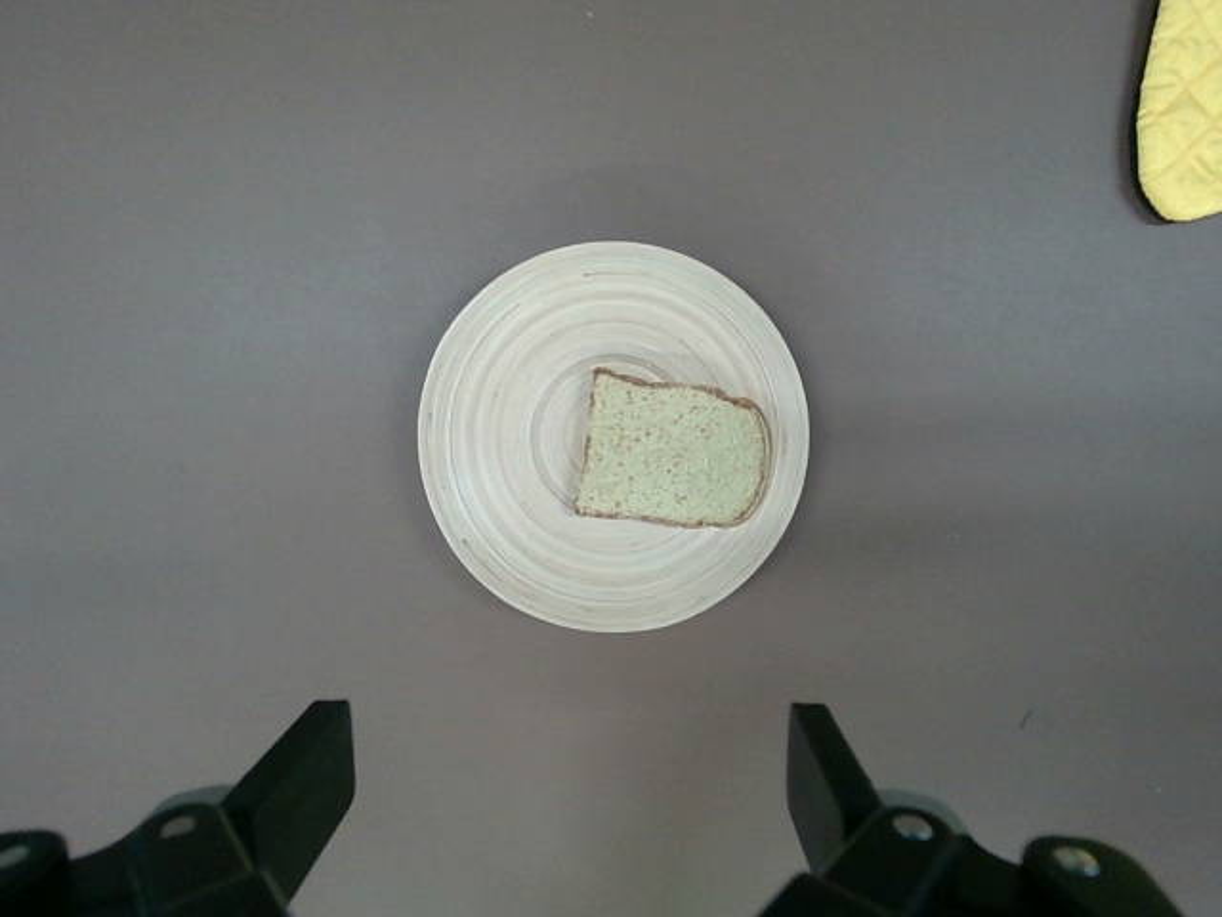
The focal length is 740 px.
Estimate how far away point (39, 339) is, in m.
0.60
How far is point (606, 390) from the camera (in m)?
0.57
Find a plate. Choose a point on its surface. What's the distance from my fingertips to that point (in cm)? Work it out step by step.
Where the fingertips would meet: pixel (570, 746), depth: about 16.4 cm
Plate: pixel (652, 314), depth: about 56.6 cm
Forward = object depth - fingertip depth = 56.6 - 16.4 = 40.2 cm
Right of the fingertips: about 3.7 cm
Down from the fingertips: about -17.9 cm
Total distance = sqrt(forward^2 + right^2 + down^2) = sqrt(40.2^2 + 3.7^2 + (-17.9)^2) = 44.2 cm
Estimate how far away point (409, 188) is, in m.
0.58
